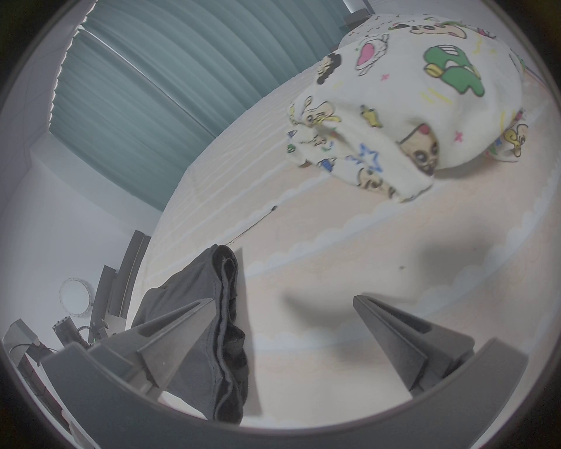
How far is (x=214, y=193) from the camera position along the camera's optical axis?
1.178 ft

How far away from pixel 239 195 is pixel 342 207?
0.641ft

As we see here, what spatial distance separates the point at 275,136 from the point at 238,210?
0.197m

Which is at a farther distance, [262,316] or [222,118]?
[222,118]

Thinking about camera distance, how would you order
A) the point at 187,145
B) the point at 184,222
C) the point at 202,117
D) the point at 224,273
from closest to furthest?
the point at 224,273, the point at 184,222, the point at 202,117, the point at 187,145

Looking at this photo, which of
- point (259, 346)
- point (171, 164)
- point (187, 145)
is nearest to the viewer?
point (259, 346)

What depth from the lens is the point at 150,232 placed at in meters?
1.843

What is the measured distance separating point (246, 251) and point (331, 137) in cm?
17.2

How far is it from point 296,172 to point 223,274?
15.9 cm

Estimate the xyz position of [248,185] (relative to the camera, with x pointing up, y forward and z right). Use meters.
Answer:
(0.071, 0.269, -0.058)

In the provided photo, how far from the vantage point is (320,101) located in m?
0.136

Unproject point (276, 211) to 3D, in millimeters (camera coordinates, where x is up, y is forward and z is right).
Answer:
(16, 189, -4)

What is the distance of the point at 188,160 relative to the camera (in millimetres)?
1536

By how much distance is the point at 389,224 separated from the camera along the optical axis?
104 mm

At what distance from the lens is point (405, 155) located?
90mm

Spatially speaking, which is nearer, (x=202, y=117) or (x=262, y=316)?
(x=262, y=316)

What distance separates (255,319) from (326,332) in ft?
0.235

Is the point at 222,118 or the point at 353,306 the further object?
the point at 222,118

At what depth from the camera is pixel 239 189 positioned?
28.4 centimetres

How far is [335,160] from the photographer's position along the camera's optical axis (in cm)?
14.8

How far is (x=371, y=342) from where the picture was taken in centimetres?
7.4

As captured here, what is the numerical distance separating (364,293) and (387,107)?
0.133 metres

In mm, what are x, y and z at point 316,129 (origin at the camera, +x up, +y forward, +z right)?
(122, 171, 46)
